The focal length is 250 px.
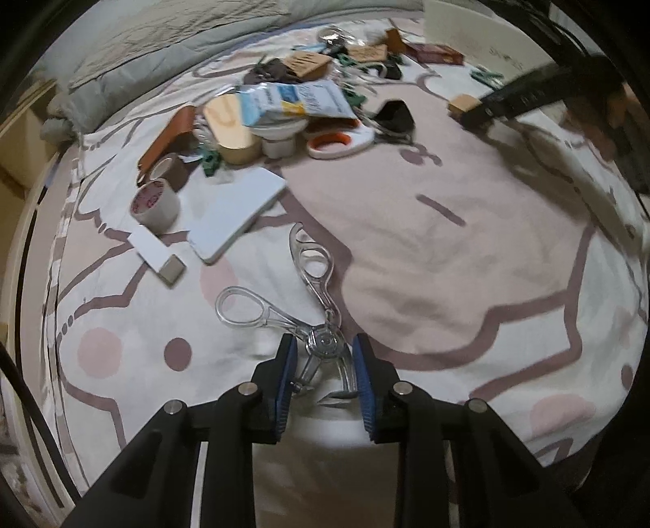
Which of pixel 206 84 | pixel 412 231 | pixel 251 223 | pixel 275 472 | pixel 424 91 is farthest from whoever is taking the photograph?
pixel 206 84

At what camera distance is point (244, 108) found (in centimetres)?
16.3

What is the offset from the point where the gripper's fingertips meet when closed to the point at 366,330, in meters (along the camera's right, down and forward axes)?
(0.024, -0.007, 0.001)

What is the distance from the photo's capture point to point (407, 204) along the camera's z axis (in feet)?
0.513

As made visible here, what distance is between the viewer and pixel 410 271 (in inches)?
5.50

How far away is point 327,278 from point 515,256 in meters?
0.128

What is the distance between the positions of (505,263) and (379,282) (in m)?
0.087

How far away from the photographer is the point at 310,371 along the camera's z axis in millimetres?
119

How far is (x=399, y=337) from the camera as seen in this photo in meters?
0.127

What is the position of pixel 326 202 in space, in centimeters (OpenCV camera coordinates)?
(0.2, -5.2, 16.6)

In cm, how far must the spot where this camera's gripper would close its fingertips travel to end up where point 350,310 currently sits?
2.4

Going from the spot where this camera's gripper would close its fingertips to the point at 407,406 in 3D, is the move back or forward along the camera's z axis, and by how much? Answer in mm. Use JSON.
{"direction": "back", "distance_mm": 64}

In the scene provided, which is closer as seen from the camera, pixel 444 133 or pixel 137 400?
pixel 137 400

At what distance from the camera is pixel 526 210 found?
140 mm

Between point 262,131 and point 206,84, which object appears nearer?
point 262,131

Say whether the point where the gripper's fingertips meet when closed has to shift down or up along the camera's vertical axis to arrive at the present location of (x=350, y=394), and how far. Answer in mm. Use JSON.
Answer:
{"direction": "down", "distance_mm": 24}

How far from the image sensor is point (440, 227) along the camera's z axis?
0.147 meters

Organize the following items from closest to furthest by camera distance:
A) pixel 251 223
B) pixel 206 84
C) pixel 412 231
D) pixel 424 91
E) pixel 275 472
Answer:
pixel 275 472 < pixel 412 231 < pixel 251 223 < pixel 424 91 < pixel 206 84

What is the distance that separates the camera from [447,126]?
0.603 ft

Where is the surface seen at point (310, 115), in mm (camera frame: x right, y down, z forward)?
(-10, -131, 171)

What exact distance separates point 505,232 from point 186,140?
11.39 inches

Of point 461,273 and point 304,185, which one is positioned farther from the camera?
point 304,185

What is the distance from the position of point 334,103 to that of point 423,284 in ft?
0.541

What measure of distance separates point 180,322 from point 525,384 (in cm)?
22.1

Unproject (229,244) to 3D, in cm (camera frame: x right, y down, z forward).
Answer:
(-6.5, -2.4, 16.5)

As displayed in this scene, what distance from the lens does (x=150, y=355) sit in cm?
13.8

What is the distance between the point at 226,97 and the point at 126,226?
164 millimetres
